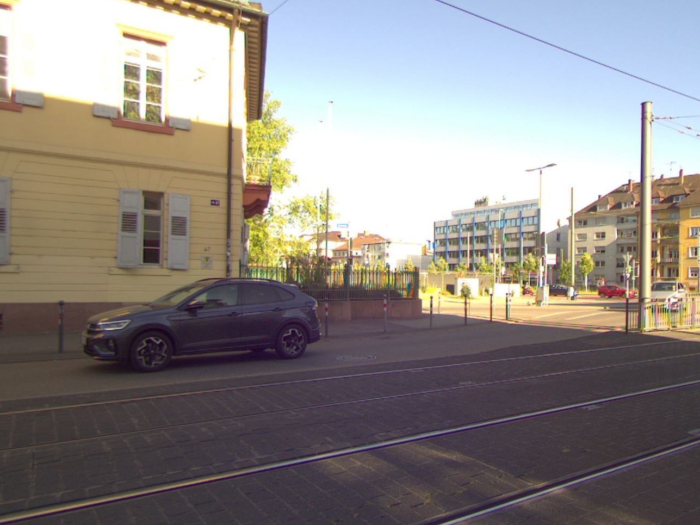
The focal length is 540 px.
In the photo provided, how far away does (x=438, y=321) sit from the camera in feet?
57.3

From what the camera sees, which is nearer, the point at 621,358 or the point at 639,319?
the point at 621,358

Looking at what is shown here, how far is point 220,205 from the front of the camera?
1604 cm

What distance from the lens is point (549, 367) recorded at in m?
8.22

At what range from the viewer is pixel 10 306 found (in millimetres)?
13666

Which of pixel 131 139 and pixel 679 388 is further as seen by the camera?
pixel 131 139

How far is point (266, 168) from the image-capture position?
5947cm

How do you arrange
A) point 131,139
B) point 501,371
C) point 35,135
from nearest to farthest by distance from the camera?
point 501,371, point 35,135, point 131,139

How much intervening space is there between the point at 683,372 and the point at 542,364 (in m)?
2.09

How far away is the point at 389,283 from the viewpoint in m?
19.5

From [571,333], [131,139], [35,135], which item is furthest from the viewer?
[131,139]

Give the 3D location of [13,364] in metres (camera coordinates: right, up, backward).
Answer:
(-5.60, -1.65, -9.35)

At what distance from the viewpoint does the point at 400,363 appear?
8.80 m

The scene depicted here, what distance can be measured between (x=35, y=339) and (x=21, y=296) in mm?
2318

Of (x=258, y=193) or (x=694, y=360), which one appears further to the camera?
(x=258, y=193)

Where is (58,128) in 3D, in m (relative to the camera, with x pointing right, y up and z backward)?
(-7.34, 3.24, -14.24)

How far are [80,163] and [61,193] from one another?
2.89ft

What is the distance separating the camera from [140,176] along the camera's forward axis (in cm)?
1505

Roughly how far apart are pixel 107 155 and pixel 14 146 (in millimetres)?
1998

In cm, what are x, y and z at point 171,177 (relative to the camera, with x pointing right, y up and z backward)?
(-495, 226, -1545)

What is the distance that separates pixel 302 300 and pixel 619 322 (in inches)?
451

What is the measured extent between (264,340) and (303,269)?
33.7ft

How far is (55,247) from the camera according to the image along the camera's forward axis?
14.2 metres
